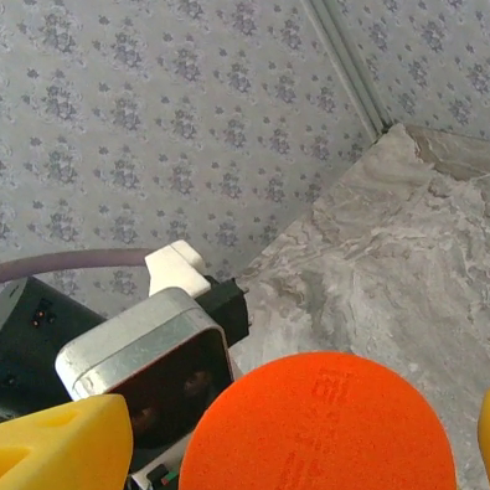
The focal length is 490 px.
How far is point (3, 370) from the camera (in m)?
0.19
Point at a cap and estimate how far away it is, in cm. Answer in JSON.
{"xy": [316, 442], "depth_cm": 8.6}
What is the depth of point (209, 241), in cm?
82.3
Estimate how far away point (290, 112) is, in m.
0.83
